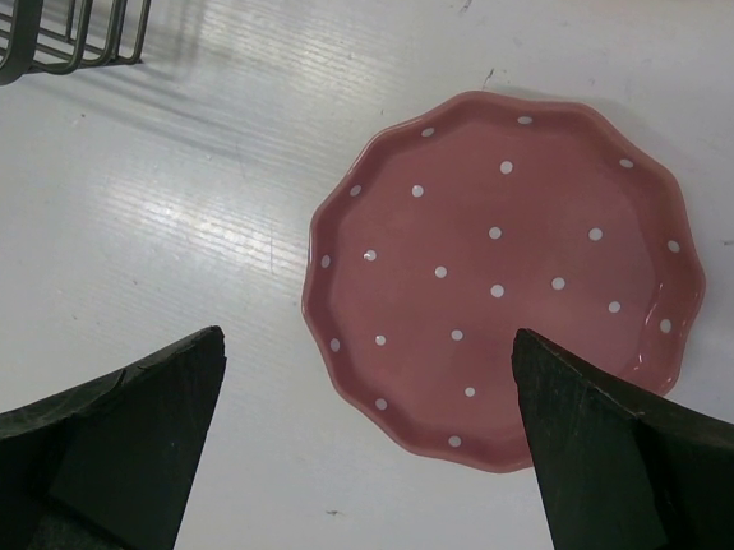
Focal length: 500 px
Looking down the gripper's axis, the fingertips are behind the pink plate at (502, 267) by 9 centimeters.
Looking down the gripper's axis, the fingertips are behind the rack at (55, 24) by 21 centimeters.
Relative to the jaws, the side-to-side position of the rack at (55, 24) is 18 centimeters left.
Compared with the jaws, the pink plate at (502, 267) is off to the right.
